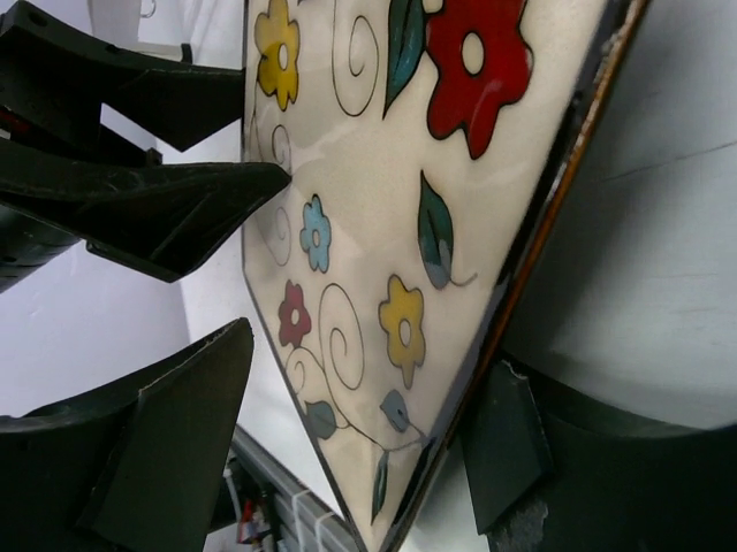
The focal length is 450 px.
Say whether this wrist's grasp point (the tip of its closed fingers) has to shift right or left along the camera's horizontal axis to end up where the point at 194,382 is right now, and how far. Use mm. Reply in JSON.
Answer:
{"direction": "left", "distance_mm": 33}

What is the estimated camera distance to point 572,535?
0.067 meters

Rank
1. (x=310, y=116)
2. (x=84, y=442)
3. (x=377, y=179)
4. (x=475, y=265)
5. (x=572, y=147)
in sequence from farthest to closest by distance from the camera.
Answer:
(x=310, y=116) → (x=377, y=179) → (x=475, y=265) → (x=572, y=147) → (x=84, y=442)

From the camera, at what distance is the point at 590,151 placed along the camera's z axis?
103 mm

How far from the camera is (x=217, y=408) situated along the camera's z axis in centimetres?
11.5

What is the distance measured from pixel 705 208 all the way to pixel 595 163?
0.98 inches

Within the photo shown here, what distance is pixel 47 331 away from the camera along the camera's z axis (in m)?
0.680

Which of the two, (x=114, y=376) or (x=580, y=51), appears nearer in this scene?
(x=580, y=51)

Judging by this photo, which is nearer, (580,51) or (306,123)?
(580,51)

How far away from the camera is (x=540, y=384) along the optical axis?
9.2cm

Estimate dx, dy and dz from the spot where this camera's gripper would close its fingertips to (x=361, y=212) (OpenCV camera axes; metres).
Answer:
(0.003, -0.042, 0.013)

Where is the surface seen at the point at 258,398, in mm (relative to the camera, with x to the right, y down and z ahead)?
(-100, 105, 407)

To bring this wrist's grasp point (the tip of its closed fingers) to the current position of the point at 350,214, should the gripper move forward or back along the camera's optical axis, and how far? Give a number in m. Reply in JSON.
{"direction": "forward", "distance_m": 0.020}

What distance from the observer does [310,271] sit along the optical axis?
210mm

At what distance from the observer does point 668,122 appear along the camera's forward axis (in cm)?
8.8

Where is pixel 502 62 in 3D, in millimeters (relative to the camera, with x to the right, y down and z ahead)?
(29, -47, 96)

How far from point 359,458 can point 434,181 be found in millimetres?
116

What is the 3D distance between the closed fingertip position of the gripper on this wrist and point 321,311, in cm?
5.7

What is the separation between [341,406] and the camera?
19.4cm

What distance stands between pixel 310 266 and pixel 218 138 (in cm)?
23.5

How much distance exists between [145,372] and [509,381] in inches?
3.08

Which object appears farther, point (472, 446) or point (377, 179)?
point (377, 179)

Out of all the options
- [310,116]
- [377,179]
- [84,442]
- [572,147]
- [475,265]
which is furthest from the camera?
[310,116]

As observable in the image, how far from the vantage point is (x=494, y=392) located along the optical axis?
3.89 inches

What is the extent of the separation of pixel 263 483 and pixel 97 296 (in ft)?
1.574

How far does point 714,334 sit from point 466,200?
2.30 inches

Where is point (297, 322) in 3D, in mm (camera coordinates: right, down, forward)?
(-36, 20, 230)
